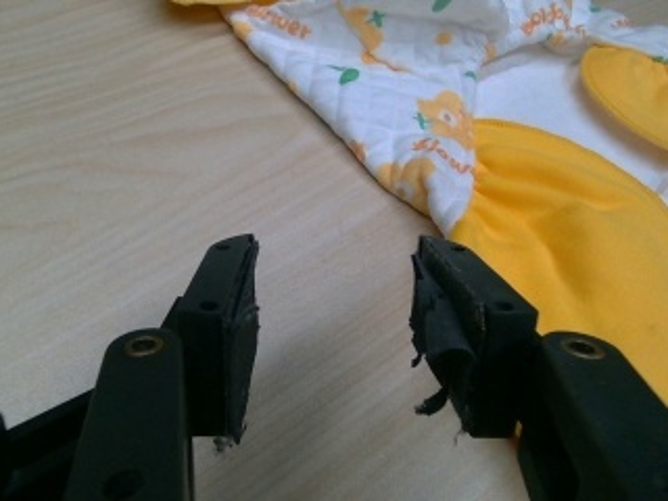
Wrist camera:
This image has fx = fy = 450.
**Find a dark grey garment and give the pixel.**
I can't tell, because I don't see any dark grey garment.

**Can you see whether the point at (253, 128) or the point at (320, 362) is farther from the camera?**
That would be the point at (253, 128).

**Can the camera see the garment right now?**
yes

